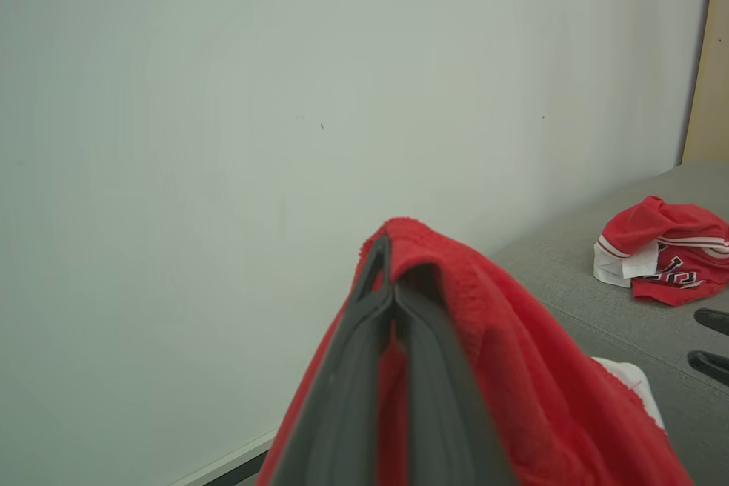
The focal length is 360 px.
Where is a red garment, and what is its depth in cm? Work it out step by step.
Location: (706, 250)
Opposite edges: (667, 303), (689, 204)
Span in the image = sqrt((689 - 667)^2 + (303 - 204)^2) = 101 px
True span: about 14.0 cm
Depth = focal length * true span / span in the image = 360 * 14.0 / 101 = 49.9 cm
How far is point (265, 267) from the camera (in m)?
0.568
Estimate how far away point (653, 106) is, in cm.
111.9
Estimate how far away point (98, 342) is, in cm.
46.0
